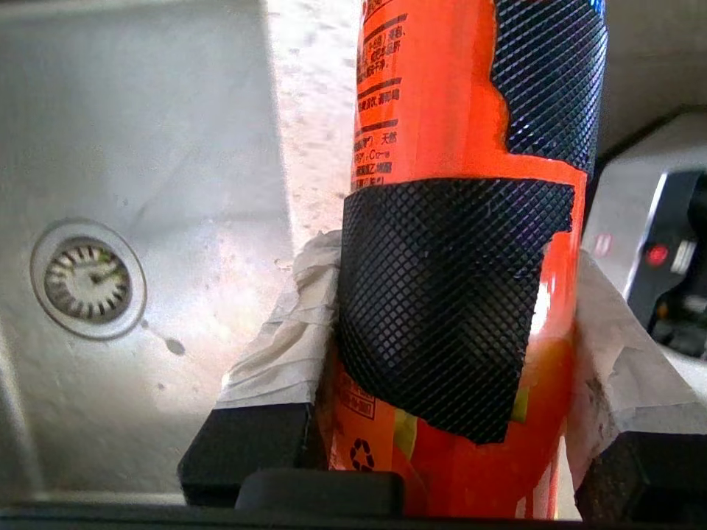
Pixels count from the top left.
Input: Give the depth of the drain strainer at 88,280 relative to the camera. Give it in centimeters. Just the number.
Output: 44.2
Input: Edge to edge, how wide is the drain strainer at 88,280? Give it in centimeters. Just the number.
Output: 10.6
